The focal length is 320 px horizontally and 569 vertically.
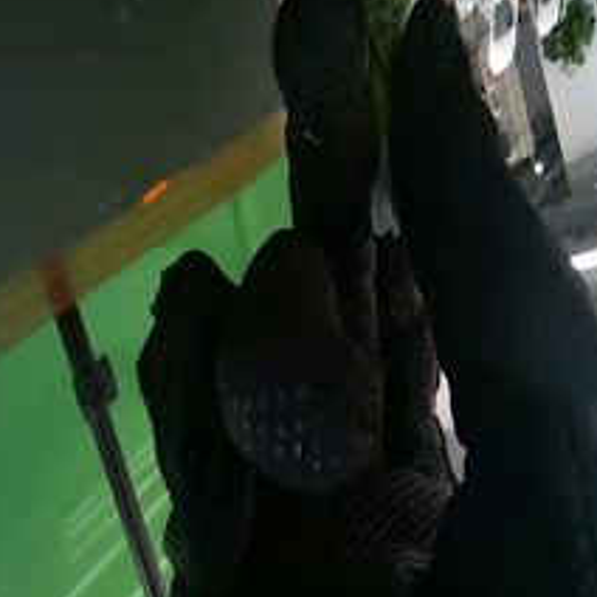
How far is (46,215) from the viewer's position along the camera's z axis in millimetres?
191

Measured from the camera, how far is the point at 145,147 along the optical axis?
8.19 inches

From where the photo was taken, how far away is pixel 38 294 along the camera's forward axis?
26.0 centimetres

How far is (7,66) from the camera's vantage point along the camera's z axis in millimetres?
113

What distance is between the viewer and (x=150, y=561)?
370mm

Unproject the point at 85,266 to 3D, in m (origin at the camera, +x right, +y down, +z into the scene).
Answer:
(-0.188, -0.016, 0.283)

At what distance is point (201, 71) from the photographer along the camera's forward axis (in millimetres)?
190

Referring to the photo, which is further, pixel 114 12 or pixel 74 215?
pixel 74 215

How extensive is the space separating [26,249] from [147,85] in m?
0.110

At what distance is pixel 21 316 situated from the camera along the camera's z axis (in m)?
0.277

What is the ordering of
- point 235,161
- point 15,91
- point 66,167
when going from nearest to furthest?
point 15,91, point 66,167, point 235,161

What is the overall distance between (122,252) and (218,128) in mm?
135

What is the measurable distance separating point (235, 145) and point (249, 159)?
5.9 centimetres

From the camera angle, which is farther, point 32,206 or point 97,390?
point 97,390

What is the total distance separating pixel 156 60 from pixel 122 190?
0.302ft

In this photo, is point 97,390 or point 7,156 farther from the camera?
point 97,390

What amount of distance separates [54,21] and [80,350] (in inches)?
11.70

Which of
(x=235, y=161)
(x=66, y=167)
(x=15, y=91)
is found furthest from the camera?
(x=235, y=161)

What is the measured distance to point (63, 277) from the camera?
0.886ft

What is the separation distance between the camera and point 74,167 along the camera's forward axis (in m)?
0.175

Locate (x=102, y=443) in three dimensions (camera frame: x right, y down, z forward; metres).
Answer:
(-0.217, 0.090, 0.356)

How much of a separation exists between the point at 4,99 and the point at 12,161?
0.102 feet

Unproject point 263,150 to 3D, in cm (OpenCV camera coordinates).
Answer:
(-4.2, -9.9, 37.6)
